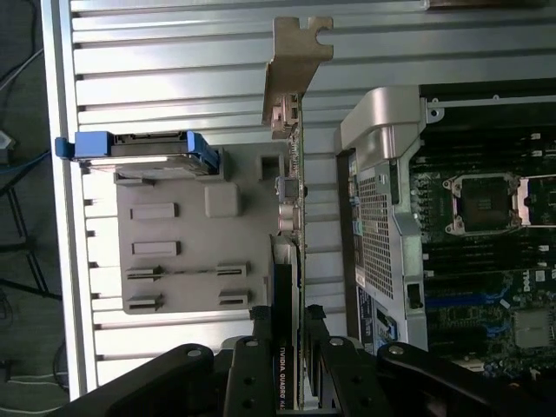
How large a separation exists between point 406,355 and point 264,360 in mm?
42

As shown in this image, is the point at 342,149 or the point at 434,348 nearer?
the point at 342,149

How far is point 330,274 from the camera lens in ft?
1.43

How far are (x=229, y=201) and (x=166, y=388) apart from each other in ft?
0.68

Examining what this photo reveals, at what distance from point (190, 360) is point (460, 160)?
42.1cm

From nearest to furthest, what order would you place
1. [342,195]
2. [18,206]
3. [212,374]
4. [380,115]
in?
1. [212,374]
2. [380,115]
3. [342,195]
4. [18,206]

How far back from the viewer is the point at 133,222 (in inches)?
16.71

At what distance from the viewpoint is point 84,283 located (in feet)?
1.42

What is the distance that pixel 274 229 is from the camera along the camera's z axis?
0.43 m

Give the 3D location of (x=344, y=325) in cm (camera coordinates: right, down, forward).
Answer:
(8.6, 14.3, 43.5)

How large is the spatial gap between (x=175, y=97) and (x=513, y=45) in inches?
17.44

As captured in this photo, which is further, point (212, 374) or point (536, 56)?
point (536, 56)

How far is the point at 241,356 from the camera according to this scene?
0.10m

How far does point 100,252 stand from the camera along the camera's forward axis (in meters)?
0.44

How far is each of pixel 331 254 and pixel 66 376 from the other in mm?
1308

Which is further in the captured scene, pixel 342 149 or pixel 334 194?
pixel 334 194

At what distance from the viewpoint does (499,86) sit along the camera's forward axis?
269 mm

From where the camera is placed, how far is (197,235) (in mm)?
428

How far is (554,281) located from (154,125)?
542mm

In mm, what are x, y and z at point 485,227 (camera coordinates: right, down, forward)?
(257, 18, 419)

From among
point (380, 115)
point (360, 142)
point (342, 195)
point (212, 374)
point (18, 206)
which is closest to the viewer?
point (212, 374)

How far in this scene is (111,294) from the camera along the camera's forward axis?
438mm

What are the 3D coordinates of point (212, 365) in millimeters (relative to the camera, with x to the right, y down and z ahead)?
(-19, 45, 101)
